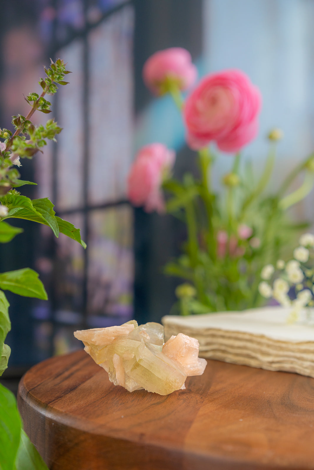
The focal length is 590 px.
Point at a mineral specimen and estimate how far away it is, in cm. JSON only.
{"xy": [143, 356], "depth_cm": 28.5}
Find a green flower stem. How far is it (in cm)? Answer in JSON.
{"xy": [207, 196], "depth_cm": 50.3}
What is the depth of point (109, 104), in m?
0.58
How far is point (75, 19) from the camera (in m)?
0.57
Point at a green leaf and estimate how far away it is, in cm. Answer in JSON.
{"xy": [31, 210], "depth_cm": 27.9}
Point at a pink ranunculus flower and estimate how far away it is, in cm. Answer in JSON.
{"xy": [223, 112], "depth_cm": 46.5}
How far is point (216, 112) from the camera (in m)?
0.47
